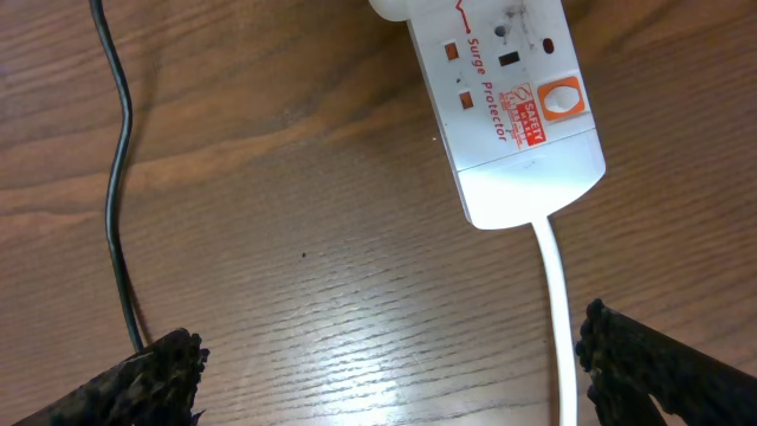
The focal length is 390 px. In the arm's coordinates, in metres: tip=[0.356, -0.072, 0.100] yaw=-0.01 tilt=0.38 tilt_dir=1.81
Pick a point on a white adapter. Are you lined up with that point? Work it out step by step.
White adapter: at (495, 51)
Where the gripper would land: (396, 264)
Gap right in the picture ≈ 0.043 m
Gap up in the picture ≈ 0.099 m
Picture right, in the arm's axes = (cos(yaw), sin(yaw)) = (cos(-0.01), sin(-0.01)) = (1.000, -0.010)
Picture up, in the arm's axes = (-sin(yaw), cos(yaw)) = (0.010, 1.000)
Move = gap right × picture right + gap up × picture up = 0.043 × (1.000, -0.010) + 0.099 × (0.010, 1.000) = (0.044, 0.099) m
Goal = tip + move = (0.356, -0.072) + (0.044, 0.099) = (0.400, 0.027) m
Length of the move = √(0.044² + 0.099²) = 0.108 m
Lined up (within 0.02 m)? 0.108 ≥ 0.02, so no
